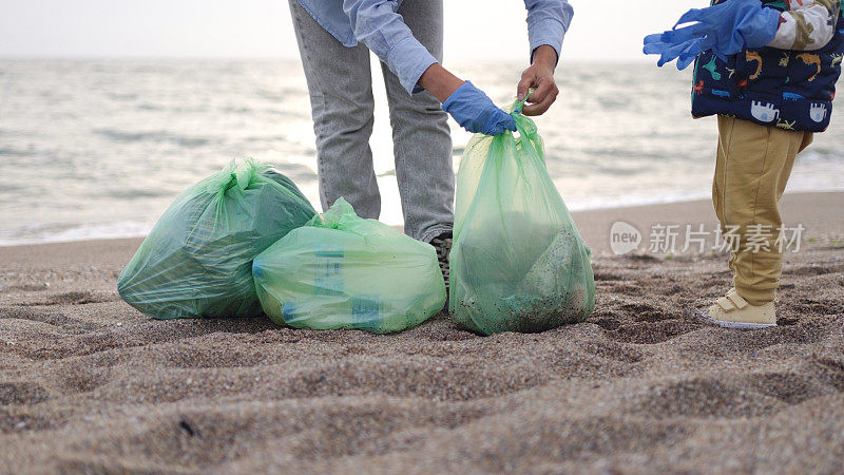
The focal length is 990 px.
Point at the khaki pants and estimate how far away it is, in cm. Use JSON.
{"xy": [754, 201], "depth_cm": 235.6}
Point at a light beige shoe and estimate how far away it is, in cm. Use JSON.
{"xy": [741, 312], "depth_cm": 241.2}
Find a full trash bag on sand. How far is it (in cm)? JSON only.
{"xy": [515, 241], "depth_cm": 230.7}
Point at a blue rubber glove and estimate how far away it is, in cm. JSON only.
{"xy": [477, 111], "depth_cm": 228.4}
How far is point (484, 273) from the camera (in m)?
2.333
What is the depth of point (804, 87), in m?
2.295
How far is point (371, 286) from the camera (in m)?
2.422
